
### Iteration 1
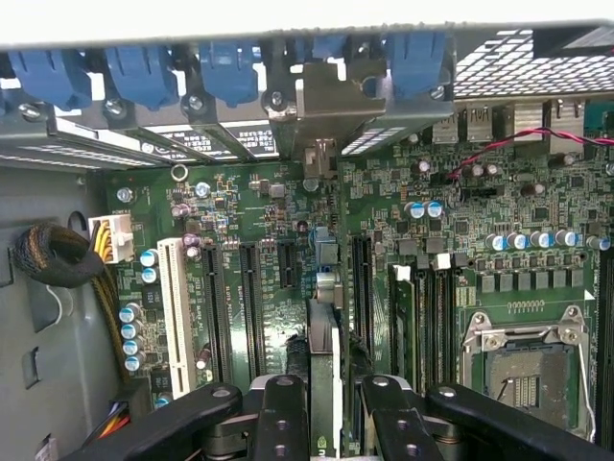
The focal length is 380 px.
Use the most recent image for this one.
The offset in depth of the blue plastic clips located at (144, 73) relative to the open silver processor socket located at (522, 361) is -5.5 inches.

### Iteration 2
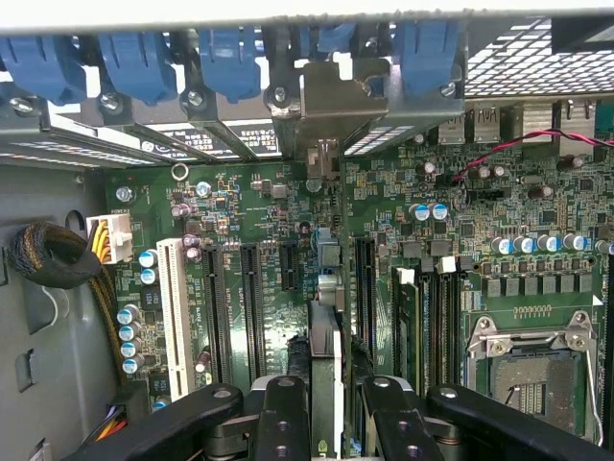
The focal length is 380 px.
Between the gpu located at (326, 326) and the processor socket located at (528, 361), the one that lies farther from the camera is the processor socket.
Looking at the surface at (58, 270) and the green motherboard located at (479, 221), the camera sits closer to the surface at (58, 270).
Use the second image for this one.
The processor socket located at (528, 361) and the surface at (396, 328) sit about 3.1 inches from each other.
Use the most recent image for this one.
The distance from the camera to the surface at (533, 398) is 8.5 inches.

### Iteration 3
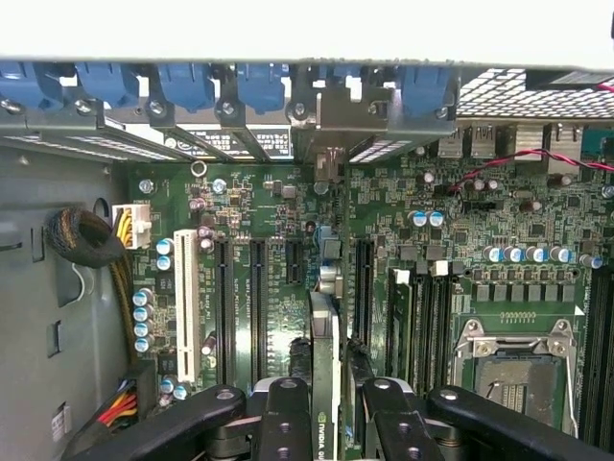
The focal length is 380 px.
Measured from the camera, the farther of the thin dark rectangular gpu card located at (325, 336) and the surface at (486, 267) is the surface at (486, 267).
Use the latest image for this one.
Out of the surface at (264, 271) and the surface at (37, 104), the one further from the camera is the surface at (264, 271).

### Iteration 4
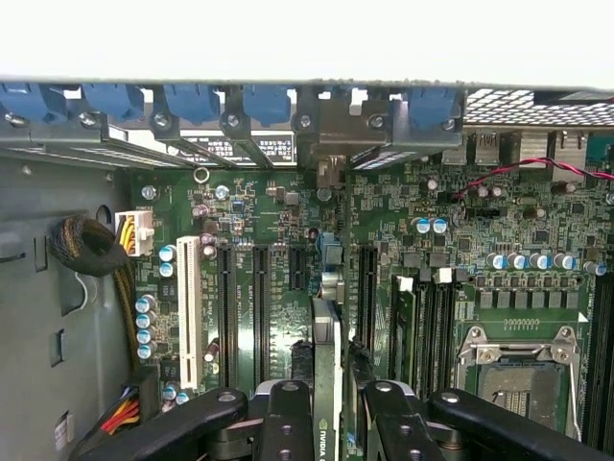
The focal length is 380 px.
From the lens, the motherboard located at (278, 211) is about 8.6 inches away.
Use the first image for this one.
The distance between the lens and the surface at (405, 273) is 7.6 inches.
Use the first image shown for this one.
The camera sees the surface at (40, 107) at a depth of 3.6 inches.
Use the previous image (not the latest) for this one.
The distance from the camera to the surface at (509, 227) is 8.7 inches.
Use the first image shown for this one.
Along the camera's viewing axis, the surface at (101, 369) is 7.8 inches out.
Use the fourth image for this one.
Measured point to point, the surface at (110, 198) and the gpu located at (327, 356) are 5.7 inches apart.
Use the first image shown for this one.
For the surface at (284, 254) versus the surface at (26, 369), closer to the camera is the surface at (26, 369).
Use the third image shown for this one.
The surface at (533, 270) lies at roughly 8.9 inches from the camera.
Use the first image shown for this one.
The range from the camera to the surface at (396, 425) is 3.2 inches.
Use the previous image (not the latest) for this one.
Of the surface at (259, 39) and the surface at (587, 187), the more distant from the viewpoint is the surface at (587, 187).
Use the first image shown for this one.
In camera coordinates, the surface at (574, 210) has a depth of 8.4 inches.
